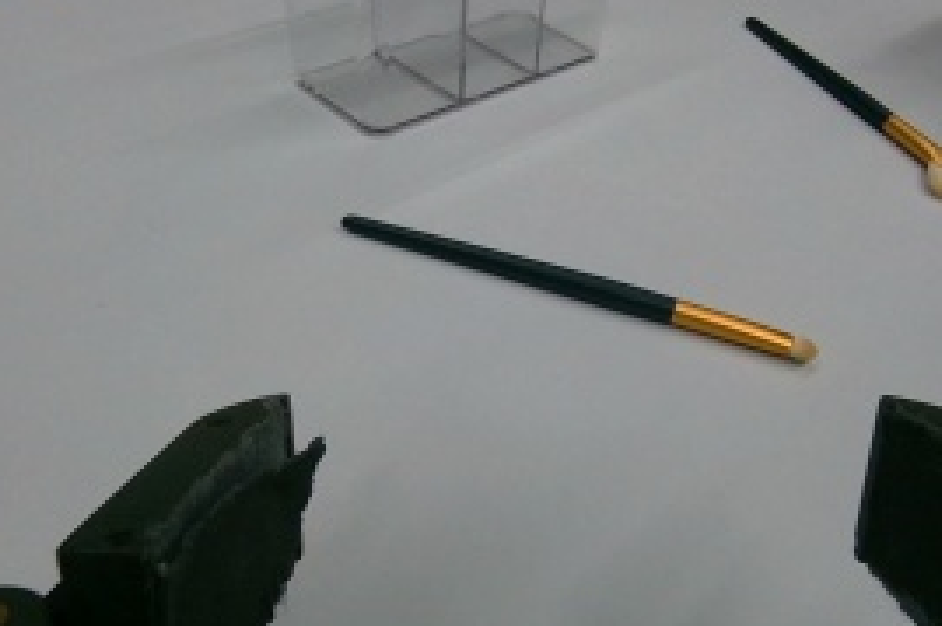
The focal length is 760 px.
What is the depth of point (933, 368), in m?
0.228
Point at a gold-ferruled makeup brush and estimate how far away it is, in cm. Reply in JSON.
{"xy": [600, 292], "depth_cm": 23.3}
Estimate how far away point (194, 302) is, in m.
0.222
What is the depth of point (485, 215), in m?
0.262
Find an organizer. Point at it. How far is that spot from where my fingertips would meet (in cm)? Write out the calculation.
Where the fingertips would meet: at (579, 442), depth ~ 11.4 cm
Organizer: at (414, 40), depth ~ 27.5 cm
Ahead = object depth - fingertip depth = 27.5 - 11.4 = 16.1 cm
Right of the fingertips ~ -4.6 cm
Down from the fingertips ~ -13.5 cm
Distance = sqrt(ahead**2 + right**2 + down**2) = sqrt(16.1**2 + (-4.6)**2 + (-13.5)**2) = 21.5 cm
